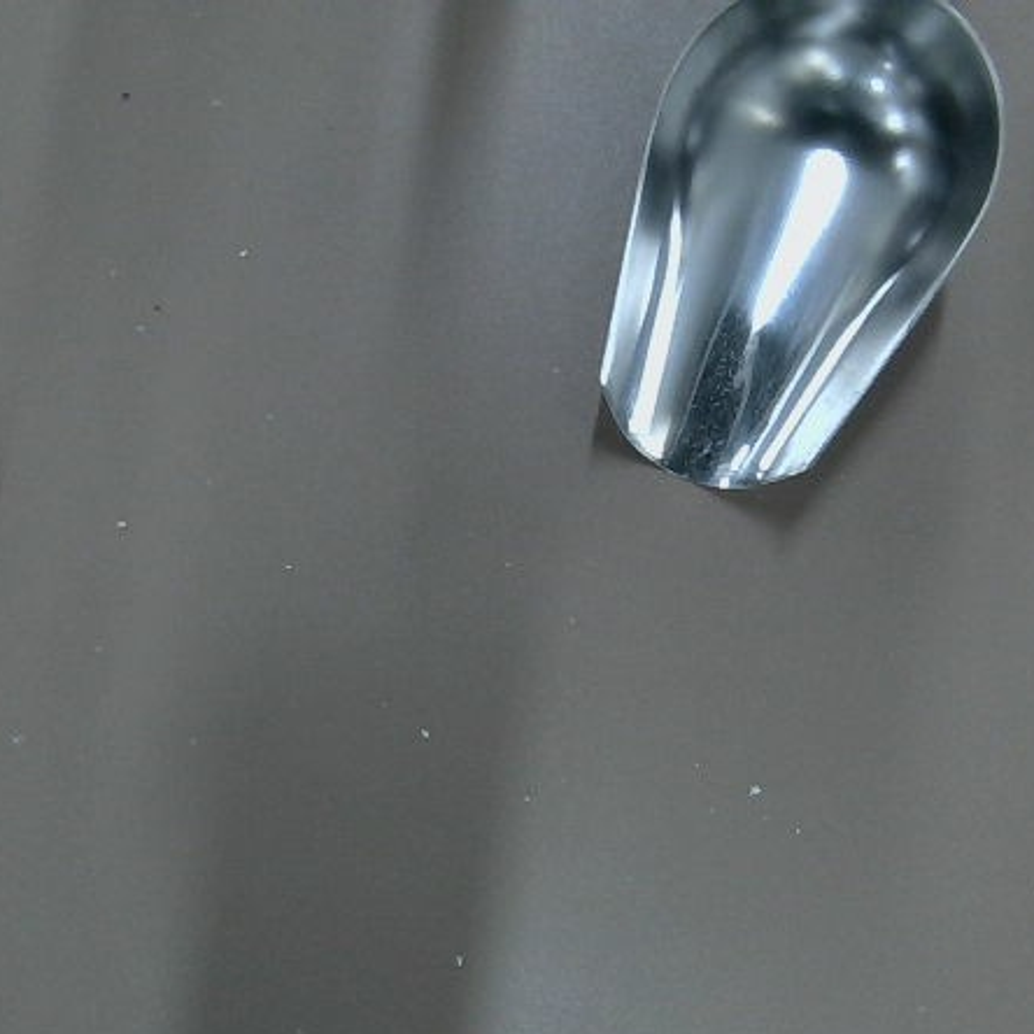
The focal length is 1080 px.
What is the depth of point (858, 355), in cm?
31.5
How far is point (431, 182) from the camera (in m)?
0.348
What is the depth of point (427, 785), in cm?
33.3
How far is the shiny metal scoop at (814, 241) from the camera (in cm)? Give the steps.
Physical size ~ 9.2 cm
Edges: (636, 200), (949, 272)
Size in pixels = sqrt((949 - 636)**2 + (272 - 200)**2) = 321 px
Depth = focal length * physical size / size in pixels = 1080 * 9.2 / 321 = 31.0 cm
